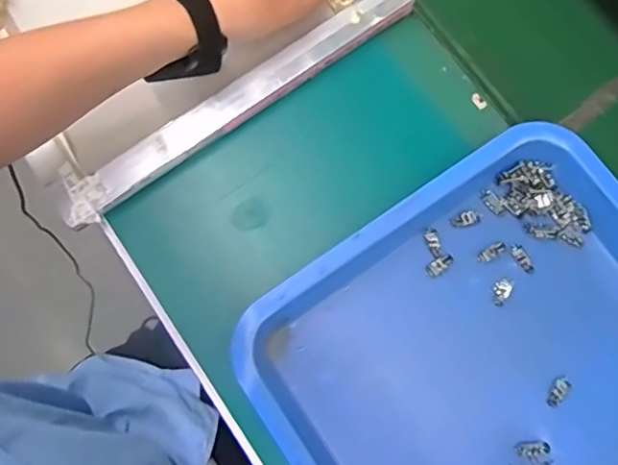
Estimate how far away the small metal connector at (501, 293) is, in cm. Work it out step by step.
Edges: (501, 278), (501, 306)
Real span ≈ 2.3 cm
Span in the image = 306 − 278 = 28 px
Focal length ≈ 570 px
Distance from the camera = focal length × real span ÷ span in the image = 570 × 2.3 ÷ 28 = 46.8 cm
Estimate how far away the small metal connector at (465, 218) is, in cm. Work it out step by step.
Edges: (450, 223), (478, 214)
Real span ≈ 2.5 cm
Span in the image = √((478 − 450)² + (223 − 214)²) = 29 px
Distance from the camera = focal length × real span ÷ span in the image = 570 × 2.5 ÷ 29 = 49.1 cm
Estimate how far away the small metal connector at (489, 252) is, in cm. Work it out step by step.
Edges: (478, 260), (504, 243)
Real span ≈ 2.6 cm
Span in the image = √((504 − 478)² + (260 − 243)²) = 31 px
Distance from the camera = focal length × real span ÷ span in the image = 570 × 2.6 ÷ 31 = 47.8 cm
